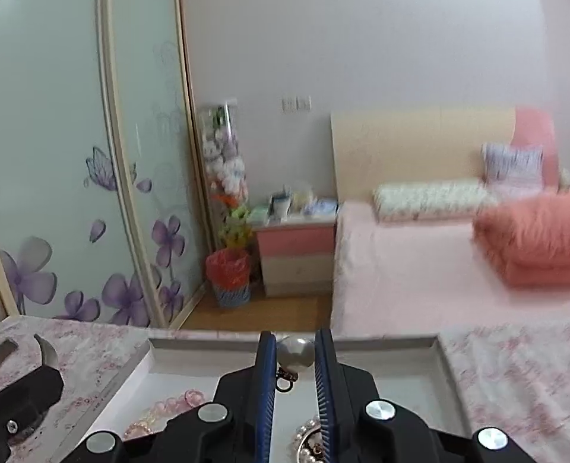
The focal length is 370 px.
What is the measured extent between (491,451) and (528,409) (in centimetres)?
28.5

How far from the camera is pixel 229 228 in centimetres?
224.0

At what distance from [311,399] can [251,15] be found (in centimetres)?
235.3

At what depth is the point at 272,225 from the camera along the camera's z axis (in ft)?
6.729

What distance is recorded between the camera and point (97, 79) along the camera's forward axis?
1.373 m

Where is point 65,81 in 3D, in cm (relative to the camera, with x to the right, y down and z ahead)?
(-86.8, -60.2, 117.4)

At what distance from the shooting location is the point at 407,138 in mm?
2069

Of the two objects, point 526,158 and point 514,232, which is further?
point 526,158

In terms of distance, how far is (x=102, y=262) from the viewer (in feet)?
4.607

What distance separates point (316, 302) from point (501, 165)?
1371 millimetres

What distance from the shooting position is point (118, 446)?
0.209ft

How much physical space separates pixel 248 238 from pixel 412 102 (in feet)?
4.329

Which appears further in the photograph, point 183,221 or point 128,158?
point 183,221

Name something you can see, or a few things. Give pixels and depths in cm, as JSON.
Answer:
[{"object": "round pearl-like ornament", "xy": [294, 351], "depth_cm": 11.7}]

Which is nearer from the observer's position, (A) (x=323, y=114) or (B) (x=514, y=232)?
(B) (x=514, y=232)

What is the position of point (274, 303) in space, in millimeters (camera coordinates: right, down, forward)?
(-65, 415, 2107)

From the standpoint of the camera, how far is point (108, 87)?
1.425m

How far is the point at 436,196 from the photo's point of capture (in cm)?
182.4
